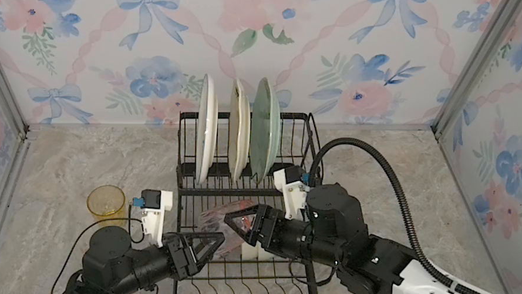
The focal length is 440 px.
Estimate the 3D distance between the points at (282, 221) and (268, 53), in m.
0.546
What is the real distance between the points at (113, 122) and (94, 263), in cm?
73.1
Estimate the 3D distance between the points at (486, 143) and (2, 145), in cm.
124.5
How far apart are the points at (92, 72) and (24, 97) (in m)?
0.217
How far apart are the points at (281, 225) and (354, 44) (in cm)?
60.1
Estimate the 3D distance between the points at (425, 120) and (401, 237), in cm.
42.8
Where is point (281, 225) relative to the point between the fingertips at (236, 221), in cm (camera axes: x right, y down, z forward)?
6.4, -0.4, -8.2
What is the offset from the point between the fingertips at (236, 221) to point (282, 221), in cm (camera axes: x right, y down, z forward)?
6.5, -1.0, -8.1
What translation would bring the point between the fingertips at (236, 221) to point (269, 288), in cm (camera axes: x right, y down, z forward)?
8.1, 15.8, 15.9
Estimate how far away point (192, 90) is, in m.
1.189
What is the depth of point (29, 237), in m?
1.010
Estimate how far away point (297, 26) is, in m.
1.033
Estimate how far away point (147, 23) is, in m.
1.026
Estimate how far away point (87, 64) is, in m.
1.114
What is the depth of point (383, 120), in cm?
126.2
